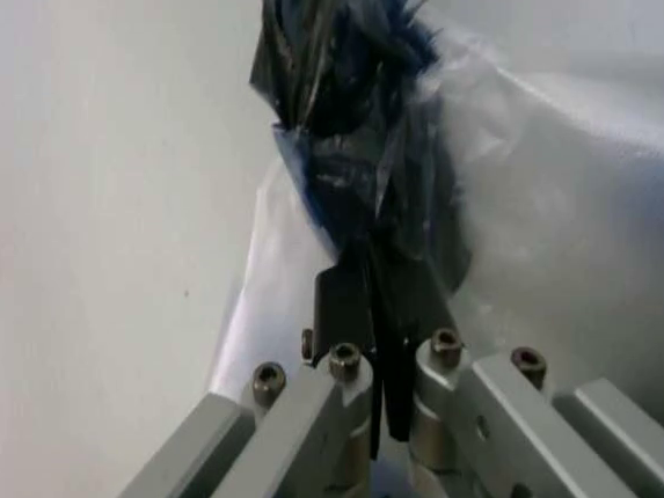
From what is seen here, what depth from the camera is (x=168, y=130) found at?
0.207 metres

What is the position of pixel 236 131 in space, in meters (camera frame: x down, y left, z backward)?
(-0.045, 0.048, -0.191)

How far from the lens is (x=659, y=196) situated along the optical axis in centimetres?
11.1

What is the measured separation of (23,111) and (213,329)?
181mm

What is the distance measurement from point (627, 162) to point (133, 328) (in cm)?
25.4

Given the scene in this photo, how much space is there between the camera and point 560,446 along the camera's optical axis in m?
0.061

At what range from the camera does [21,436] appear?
0.982 ft

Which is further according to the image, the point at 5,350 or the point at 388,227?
the point at 5,350

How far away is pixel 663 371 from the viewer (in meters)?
0.112

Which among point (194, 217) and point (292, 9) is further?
point (194, 217)

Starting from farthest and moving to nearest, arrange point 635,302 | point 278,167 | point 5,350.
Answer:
point 5,350, point 278,167, point 635,302

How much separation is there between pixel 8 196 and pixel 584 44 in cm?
35.2

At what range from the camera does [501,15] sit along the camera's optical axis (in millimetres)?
142

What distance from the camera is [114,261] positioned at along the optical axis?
0.235 metres

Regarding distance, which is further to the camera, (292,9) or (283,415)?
(292,9)

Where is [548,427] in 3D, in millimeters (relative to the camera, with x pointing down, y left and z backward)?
(23, -37, -64)

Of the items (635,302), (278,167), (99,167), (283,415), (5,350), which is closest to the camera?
(283,415)

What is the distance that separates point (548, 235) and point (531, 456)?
0.259 feet

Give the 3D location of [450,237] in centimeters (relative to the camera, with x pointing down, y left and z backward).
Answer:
(-0.3, -4.4, -13.9)

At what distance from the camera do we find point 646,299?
0.112m

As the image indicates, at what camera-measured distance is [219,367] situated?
0.699 feet

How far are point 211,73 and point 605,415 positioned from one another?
190 millimetres

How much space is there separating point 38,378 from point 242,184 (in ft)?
0.729
